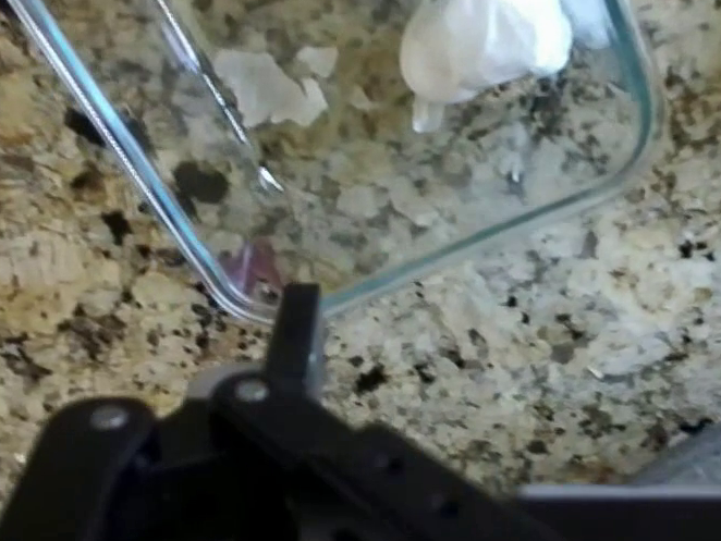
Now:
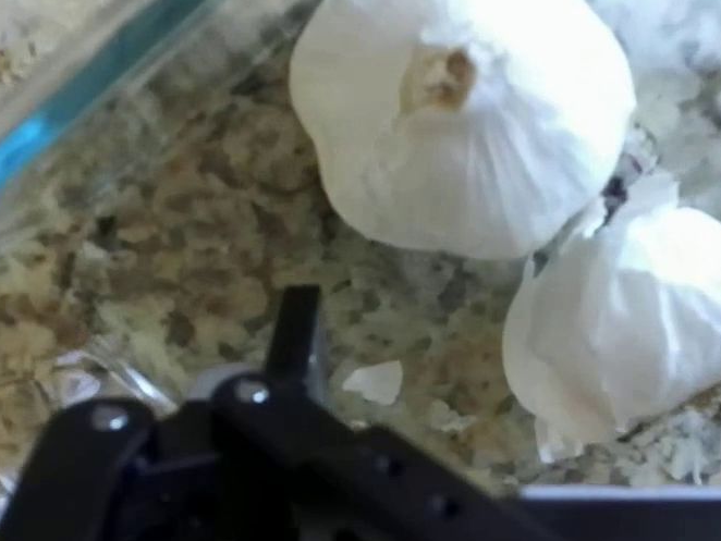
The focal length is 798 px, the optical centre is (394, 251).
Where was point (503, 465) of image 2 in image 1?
[394, 142]
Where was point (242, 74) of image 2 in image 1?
out of view
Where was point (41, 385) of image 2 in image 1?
[107, 27]
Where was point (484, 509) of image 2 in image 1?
on the gripper
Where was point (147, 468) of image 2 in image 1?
on the gripper
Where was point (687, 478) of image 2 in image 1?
[509, 178]
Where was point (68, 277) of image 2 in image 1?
out of view
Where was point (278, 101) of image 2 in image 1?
out of view
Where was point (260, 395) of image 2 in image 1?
on the gripper
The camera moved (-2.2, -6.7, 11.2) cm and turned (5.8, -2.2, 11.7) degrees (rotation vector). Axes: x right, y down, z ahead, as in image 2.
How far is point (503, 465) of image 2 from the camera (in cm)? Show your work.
Same point in image 1: (394, 142)
Lens distortion: small
With the camera's turn undone = (394, 142) rotated by (-5.8, 2.2, -11.7) degrees = (411, 222)
Parallax in y = 222 - 465 = -243 px
Pixels from centre = 222 - 251 = -29 px
Depth = (focal length * move down - pixels from centre * move ahead) / parallax = (798 * (-6.7) - (-29) * 11.2) / (-243) = (-5346.6 - (-324.8)) / (-243) = -5021.8 / (-243) = 20.7 cm
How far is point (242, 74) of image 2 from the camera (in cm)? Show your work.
Same point in image 1: out of view, so can't triangulate
Estimated depth ~ 17.1 cm
